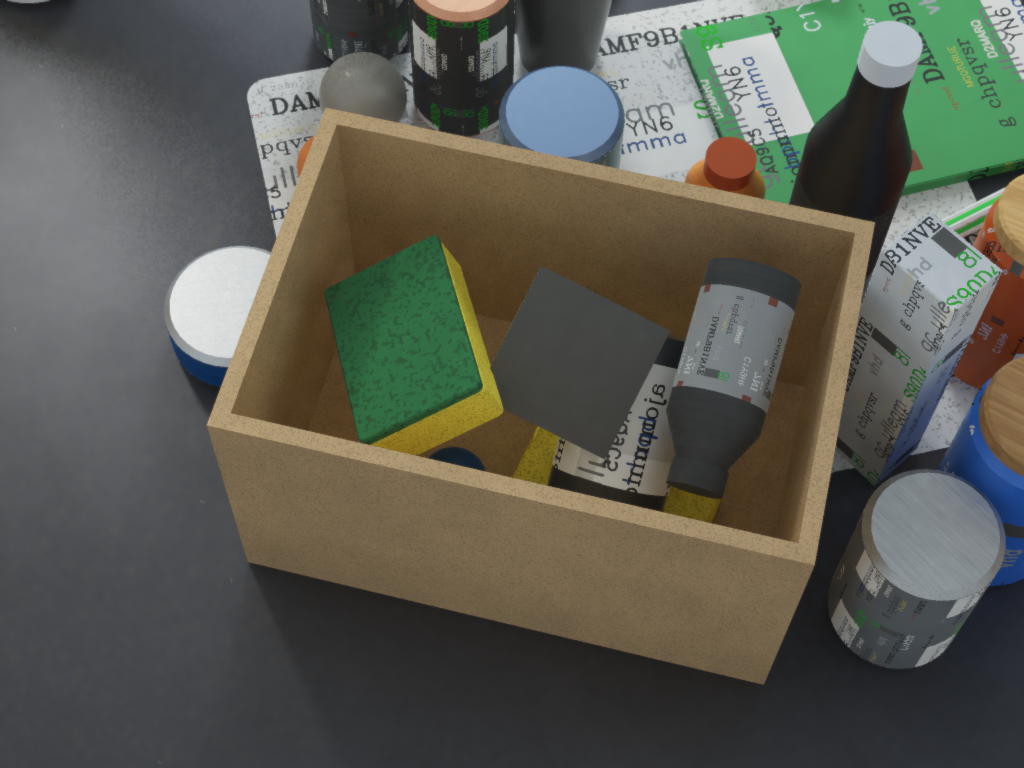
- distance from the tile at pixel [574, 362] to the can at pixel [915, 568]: 20 centimeters
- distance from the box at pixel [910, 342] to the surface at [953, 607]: 14 centimeters
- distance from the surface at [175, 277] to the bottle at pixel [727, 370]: 36 centimeters
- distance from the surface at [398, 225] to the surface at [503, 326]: 10 centimeters
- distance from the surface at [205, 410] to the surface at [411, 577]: 18 centimeters
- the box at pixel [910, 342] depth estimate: 90 centimeters
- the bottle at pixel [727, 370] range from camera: 88 centimeters
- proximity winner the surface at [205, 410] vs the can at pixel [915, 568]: the can at pixel [915, 568]
